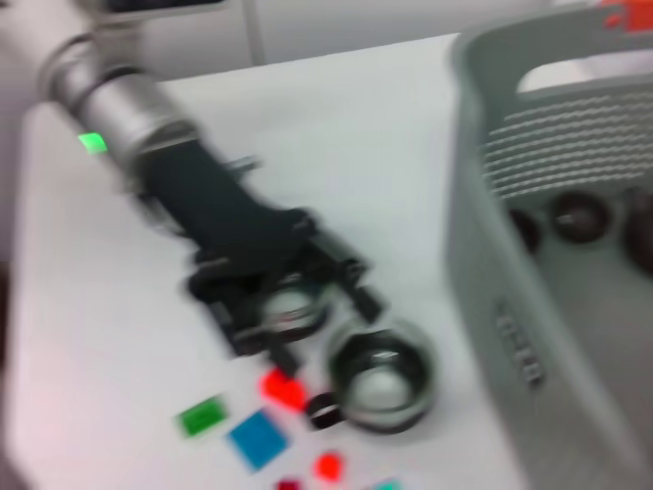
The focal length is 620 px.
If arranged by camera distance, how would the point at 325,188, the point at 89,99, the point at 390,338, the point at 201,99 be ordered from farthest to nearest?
the point at 201,99, the point at 325,188, the point at 390,338, the point at 89,99

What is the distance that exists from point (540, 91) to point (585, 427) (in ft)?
0.84

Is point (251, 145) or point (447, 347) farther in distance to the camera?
point (251, 145)

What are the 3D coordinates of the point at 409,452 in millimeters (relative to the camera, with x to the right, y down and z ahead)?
(51, 138, 418)

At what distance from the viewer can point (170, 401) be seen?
449mm

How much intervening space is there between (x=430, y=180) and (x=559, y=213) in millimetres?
120

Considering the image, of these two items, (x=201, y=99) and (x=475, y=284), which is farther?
(x=201, y=99)

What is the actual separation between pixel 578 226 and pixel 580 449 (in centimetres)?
25.4

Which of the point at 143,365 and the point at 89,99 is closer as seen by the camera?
the point at 89,99

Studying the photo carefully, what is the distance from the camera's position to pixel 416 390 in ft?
1.39

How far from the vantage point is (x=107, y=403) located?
451mm

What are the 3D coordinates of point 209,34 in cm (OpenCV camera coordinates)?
(-14.0, -24.1, 70.3)

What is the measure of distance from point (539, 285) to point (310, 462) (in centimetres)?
20.4

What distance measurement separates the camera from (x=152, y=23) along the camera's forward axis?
678mm

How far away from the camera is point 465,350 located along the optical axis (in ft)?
1.52

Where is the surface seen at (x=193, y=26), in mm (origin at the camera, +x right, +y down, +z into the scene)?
(-155, -245, 691)

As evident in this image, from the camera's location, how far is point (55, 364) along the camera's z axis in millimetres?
473

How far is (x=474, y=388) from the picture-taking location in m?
0.45

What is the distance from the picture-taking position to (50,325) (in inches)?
19.50

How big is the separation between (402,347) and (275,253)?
0.12 m

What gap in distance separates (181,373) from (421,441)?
0.18m

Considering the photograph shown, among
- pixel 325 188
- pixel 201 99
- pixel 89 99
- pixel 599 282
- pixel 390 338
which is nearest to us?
pixel 89 99

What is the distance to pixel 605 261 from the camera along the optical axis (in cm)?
51.0
